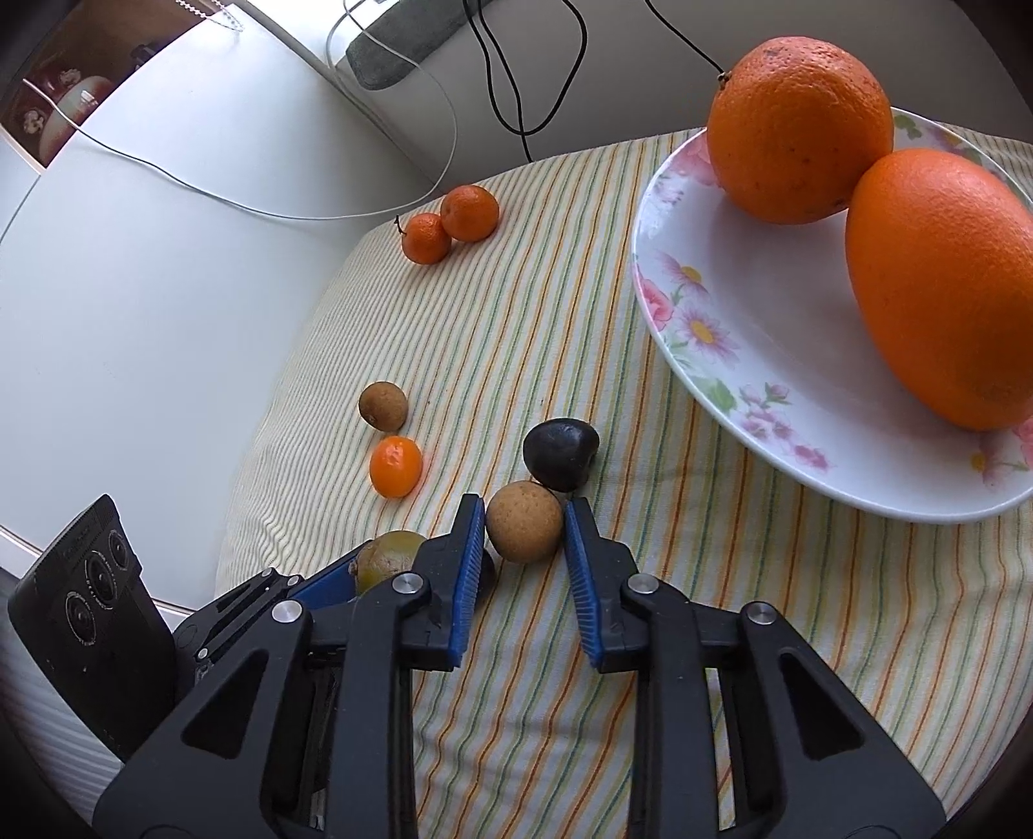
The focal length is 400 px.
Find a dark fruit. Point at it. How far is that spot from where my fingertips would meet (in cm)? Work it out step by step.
Where the fingertips would meet: pixel (522, 518), depth ≈ 12.9 cm
Dark fruit: pixel (560, 452), depth ≈ 12.3 cm
Ahead = object depth - fingertip depth = 12.3 - 12.9 = -0.6 cm
Right of the fingertips ≈ 1.2 cm
Down from the fingertips ≈ -2.3 cm
Distance = √(ahead² + right² + down²) = √((-0.6)² + 1.2² + (-2.3)²) = 2.7 cm
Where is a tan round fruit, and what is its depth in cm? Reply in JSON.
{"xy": [525, 529], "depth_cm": 11.4}
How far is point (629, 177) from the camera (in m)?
0.189
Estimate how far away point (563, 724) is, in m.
0.091
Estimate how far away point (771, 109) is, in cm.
6.7
